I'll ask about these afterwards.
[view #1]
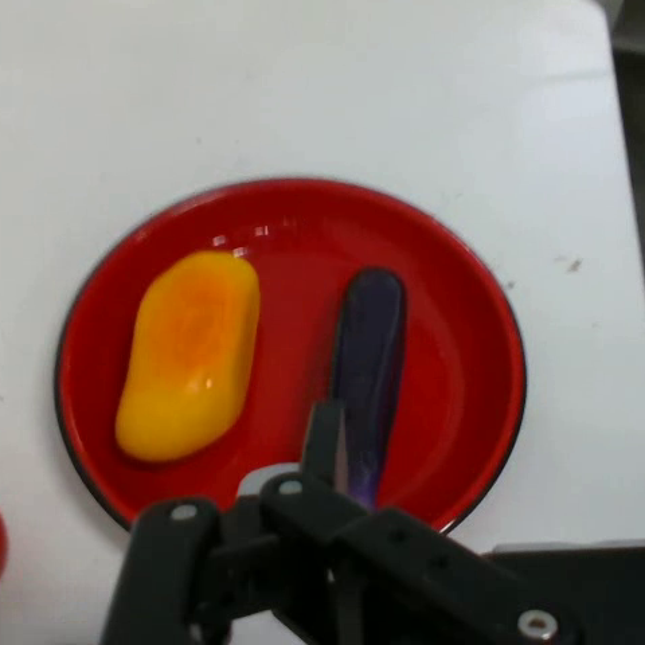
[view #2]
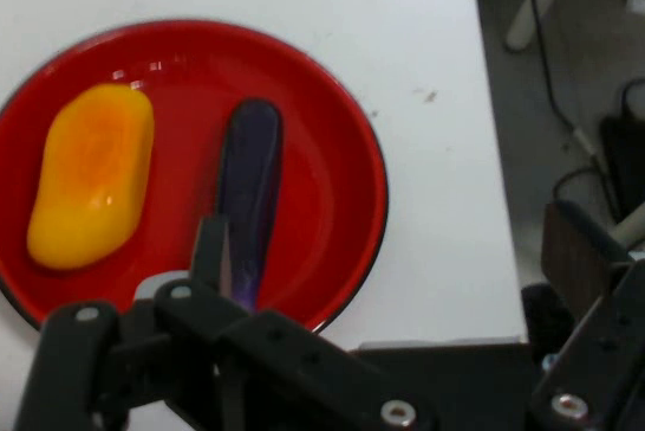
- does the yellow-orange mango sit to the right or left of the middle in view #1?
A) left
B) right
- A
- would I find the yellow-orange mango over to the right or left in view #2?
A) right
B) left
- B
